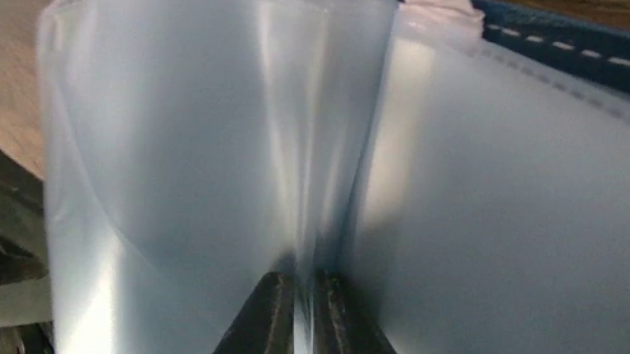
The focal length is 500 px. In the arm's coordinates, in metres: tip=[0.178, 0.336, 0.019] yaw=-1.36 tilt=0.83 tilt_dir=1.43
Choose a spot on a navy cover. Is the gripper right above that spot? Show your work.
Navy cover: pixel (553, 35)
Spot straight below the gripper: (304, 302)
Gap right in the image ≈ 0.039 m
Gap up in the image ≈ 0.050 m
Image right, in the arm's axes = (cos(yaw), sin(yaw)) = (cos(-1.36), sin(-1.36)) = (0.209, -0.978)
Image up, in the arm's axes = (-sin(yaw), cos(yaw)) = (0.978, 0.209)
Move = gap right × image right + gap up × image up = 0.039 × (0.209, -0.978) + 0.050 × (0.978, 0.209) = (0.057, -0.028) m
Target = tip + move = (0.178, 0.336) + (0.057, -0.028) = (0.235, 0.308) m
Length of the move = √(0.057² + (-0.028)²) = 0.064 m
Lined up (within 0.02 m)? 0.064 ≥ 0.02, so no
